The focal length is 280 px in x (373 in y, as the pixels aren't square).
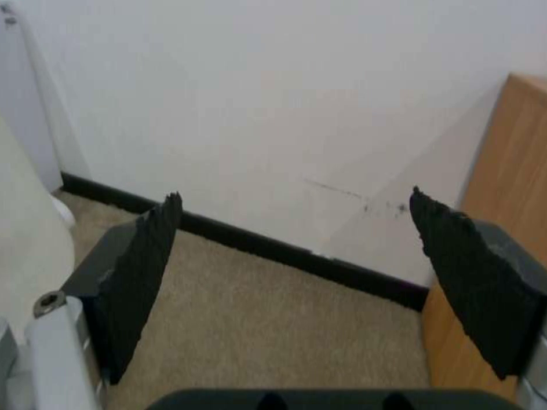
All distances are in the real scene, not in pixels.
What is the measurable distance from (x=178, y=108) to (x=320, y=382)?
0.568 m

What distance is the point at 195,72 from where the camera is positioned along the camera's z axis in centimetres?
64.4

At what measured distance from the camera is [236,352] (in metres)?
0.586

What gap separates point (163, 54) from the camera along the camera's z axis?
64.9cm

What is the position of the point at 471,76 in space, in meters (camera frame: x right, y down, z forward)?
(0.351, -0.172, 0.495)

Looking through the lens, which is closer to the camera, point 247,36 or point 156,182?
point 247,36

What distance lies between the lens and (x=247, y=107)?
2.102 ft

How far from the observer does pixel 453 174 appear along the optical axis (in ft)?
1.862

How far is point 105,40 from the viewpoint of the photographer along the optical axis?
0.677 m

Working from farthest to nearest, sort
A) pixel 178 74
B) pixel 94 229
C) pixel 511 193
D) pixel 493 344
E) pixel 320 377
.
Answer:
pixel 94 229
pixel 178 74
pixel 320 377
pixel 511 193
pixel 493 344

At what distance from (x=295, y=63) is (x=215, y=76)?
0.186 m

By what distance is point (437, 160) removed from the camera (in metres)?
0.567

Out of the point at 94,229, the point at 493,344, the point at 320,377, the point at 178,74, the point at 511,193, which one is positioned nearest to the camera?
the point at 493,344

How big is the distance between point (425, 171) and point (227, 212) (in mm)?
487

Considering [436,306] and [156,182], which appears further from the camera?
[156,182]

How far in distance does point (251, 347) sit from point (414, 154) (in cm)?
45.3

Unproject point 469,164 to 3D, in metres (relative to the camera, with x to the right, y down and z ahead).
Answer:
(0.388, -0.060, 0.551)

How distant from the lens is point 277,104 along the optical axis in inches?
24.34

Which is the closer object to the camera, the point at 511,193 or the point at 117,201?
the point at 511,193

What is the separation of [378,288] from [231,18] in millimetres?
582

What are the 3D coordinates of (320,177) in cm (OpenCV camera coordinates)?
(10.9, -4.8, 65.6)

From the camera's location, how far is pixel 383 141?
0.583 m

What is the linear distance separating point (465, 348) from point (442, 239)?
0.483 metres
